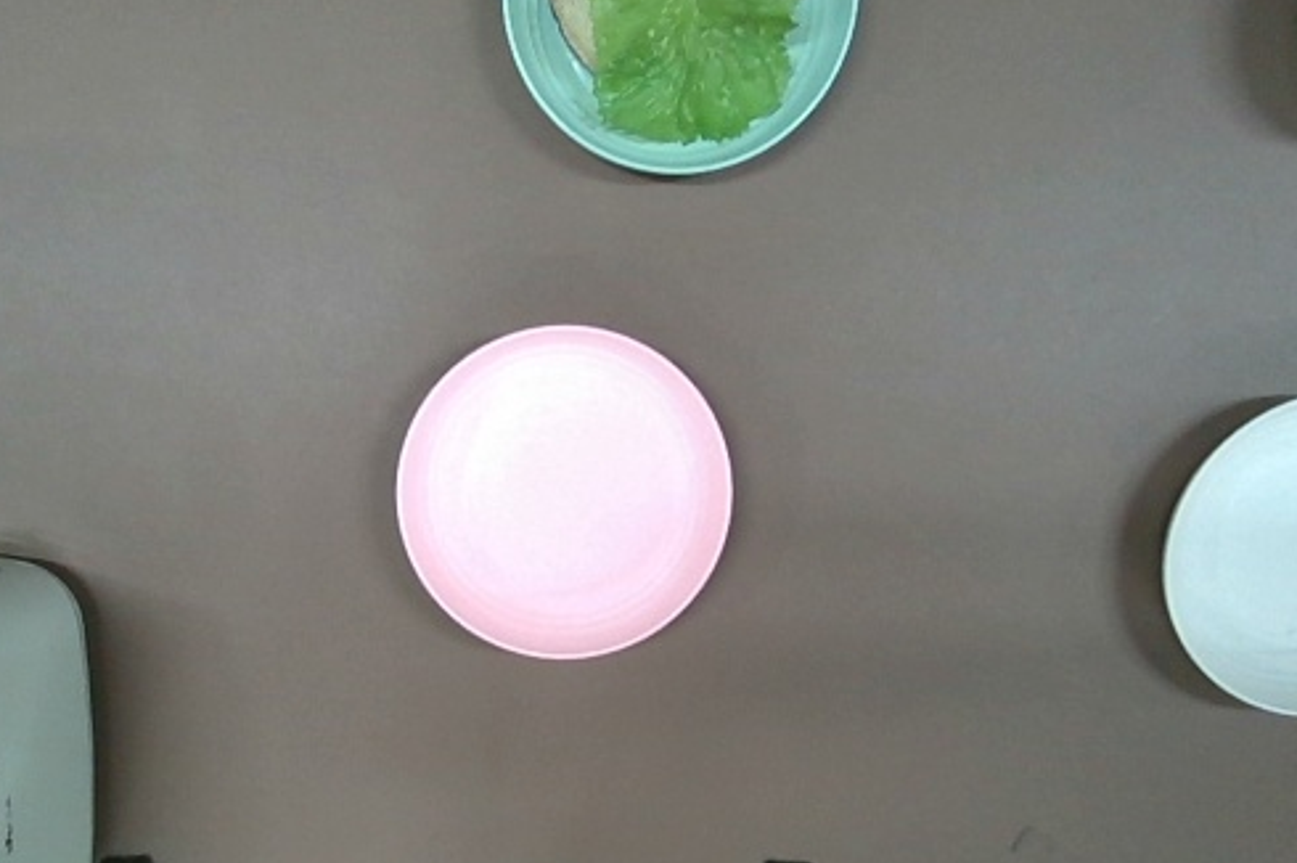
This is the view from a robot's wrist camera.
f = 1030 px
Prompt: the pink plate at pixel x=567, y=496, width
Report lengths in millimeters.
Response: 200 mm

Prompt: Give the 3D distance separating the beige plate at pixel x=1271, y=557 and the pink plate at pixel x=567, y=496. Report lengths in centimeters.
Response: 42.3 cm

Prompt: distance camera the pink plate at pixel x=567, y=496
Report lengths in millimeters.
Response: 628 mm

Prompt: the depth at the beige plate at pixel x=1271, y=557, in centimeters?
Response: 60.8 cm

